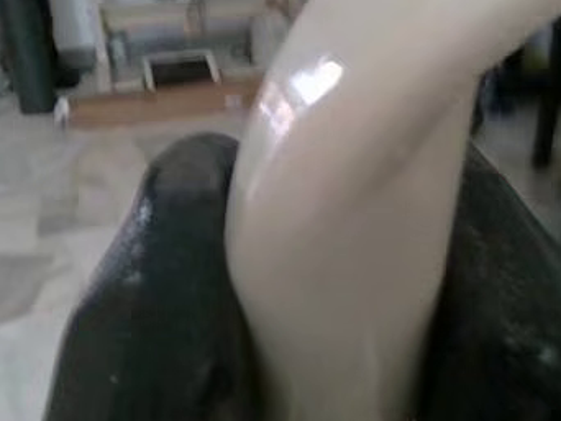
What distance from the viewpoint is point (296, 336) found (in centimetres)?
6.2

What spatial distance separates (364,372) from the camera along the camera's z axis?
6.5 centimetres

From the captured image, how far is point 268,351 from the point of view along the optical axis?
0.209 feet

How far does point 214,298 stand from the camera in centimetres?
6.1

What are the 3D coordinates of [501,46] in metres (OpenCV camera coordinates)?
(0.023, -0.017, 0.071)

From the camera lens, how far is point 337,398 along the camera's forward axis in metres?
0.07

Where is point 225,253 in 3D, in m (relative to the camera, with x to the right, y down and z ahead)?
(-0.005, 0.004, 0.063)

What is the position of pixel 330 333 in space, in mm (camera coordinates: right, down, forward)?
(4, 11, 62)

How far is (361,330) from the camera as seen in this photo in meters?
0.06

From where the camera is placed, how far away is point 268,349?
2.51 inches

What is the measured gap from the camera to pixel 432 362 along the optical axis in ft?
0.22

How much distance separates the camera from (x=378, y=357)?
0.07 meters
